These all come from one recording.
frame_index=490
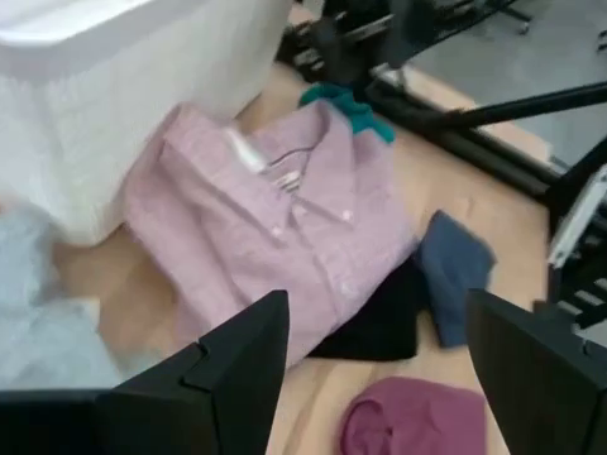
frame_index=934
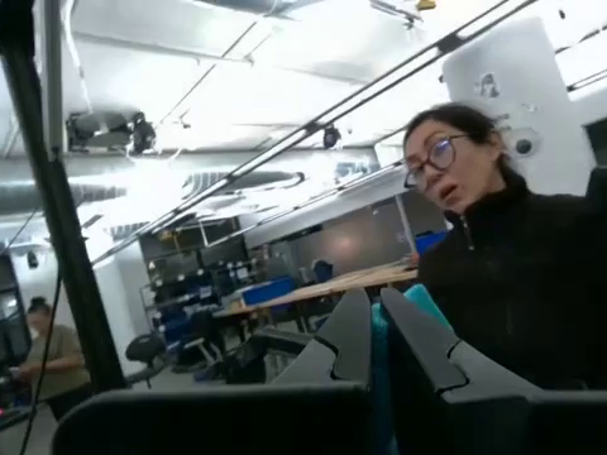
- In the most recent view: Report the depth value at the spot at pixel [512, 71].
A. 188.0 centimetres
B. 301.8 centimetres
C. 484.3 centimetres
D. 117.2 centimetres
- B.
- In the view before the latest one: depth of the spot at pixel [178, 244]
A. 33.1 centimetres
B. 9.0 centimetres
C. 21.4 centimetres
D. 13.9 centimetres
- A.
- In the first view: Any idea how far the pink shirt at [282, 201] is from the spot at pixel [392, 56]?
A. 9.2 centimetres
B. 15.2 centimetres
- B.
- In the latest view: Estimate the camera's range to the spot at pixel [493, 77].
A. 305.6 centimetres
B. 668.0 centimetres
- A.
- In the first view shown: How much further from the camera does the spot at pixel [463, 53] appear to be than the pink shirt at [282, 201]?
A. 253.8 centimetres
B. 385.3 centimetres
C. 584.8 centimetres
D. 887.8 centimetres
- A.
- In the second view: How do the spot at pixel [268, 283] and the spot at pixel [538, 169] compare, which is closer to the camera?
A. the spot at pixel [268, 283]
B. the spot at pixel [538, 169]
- B.
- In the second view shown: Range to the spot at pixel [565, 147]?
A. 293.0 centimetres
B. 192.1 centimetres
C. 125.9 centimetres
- A.
